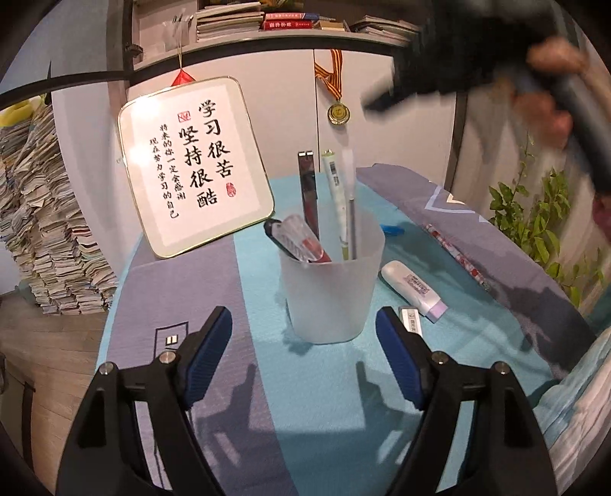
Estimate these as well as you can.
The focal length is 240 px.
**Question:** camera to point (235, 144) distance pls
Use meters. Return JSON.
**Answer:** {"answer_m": 0.299}

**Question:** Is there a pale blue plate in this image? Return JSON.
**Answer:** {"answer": false}

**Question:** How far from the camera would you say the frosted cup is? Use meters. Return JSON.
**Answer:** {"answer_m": 0.135}

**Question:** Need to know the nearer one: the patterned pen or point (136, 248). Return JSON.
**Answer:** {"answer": "patterned pen"}

